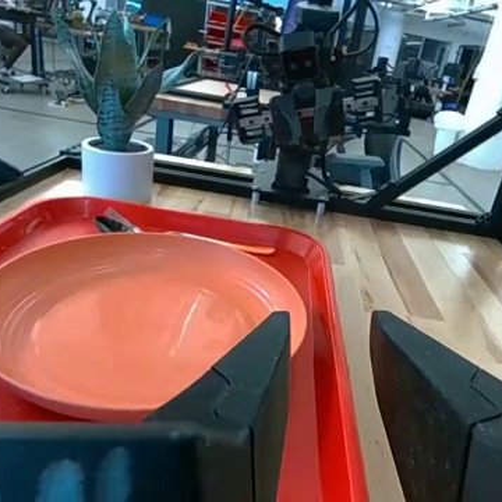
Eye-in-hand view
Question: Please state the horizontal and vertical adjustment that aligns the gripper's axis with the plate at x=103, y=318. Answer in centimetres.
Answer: Shift 17.3 centimetres left and 12.5 centimetres down.

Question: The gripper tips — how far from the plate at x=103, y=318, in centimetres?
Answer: Estimated at 32.4 centimetres.

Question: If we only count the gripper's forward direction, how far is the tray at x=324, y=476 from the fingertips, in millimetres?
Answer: I'd say 112 millimetres.

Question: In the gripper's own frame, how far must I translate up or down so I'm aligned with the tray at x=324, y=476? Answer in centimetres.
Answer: Go 16.1 centimetres down.

